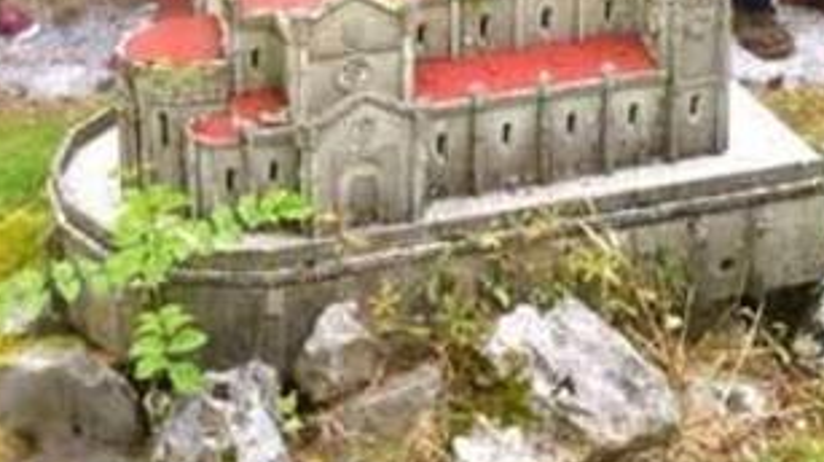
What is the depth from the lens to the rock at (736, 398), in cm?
452.0
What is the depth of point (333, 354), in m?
4.26
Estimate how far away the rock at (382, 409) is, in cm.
423.0
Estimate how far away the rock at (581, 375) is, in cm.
435.2
